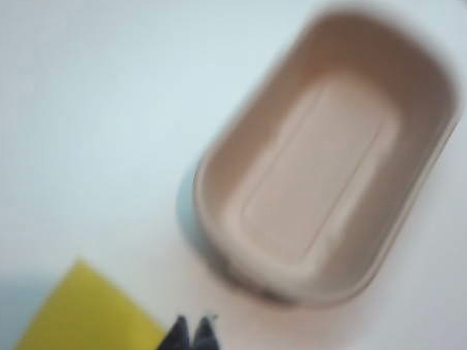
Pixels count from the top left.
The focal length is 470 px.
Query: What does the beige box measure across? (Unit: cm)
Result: 11.8 centimeters
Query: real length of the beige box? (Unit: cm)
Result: 19.8 centimeters
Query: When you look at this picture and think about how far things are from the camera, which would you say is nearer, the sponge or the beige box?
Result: the sponge
